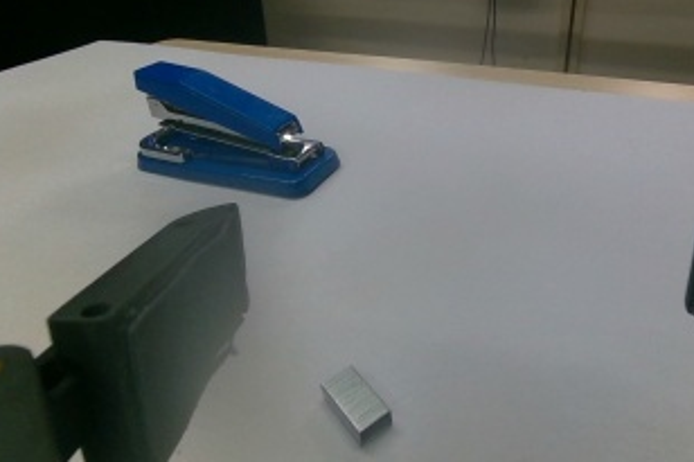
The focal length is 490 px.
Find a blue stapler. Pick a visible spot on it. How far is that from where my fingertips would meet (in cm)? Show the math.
Where the fingertips would meet: pixel (459, 228), depth ≈ 11.2 cm
Blue stapler: pixel (226, 140), depth ≈ 30.2 cm
Forward = object depth - fingertip depth = 30.2 - 11.2 = 19.0 cm
Right of the fingertips ≈ -12.8 cm
Down from the fingertips ≈ -4.0 cm
Distance = √(forward² + right² + down²) = √(19.0² + (-12.8)² + (-4.0)²) = 23.3 cm
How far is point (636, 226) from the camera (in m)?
0.248
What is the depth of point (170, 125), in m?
0.317
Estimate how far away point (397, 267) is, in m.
0.229
